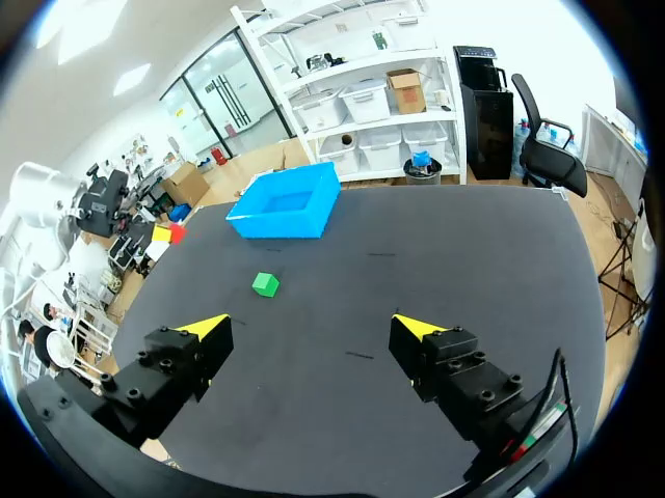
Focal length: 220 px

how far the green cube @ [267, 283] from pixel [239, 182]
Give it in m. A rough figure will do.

2.9 meters.

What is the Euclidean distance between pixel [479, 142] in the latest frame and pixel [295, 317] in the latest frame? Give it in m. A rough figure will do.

1.6 meters.

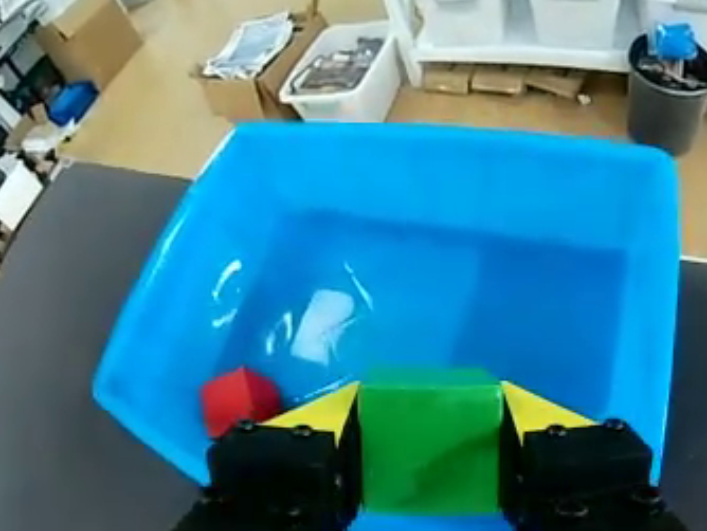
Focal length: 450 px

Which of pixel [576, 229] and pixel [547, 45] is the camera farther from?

Pixel [547, 45].

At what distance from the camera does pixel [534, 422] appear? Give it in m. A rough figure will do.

0.1 meters.

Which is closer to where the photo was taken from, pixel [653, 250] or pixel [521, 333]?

Pixel [653, 250].

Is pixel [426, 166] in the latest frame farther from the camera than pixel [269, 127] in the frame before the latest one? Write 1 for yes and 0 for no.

0

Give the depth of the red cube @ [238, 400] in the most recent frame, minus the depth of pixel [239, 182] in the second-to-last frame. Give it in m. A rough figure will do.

-2.6 meters.

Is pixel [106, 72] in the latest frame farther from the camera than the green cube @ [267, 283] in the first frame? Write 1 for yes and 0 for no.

1

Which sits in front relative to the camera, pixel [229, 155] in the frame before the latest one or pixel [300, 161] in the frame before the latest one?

Pixel [300, 161] in the frame before the latest one.

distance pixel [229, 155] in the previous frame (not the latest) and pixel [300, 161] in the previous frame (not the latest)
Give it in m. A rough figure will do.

2.3 meters.

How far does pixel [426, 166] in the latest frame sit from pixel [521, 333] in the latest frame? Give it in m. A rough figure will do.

0.1 meters.

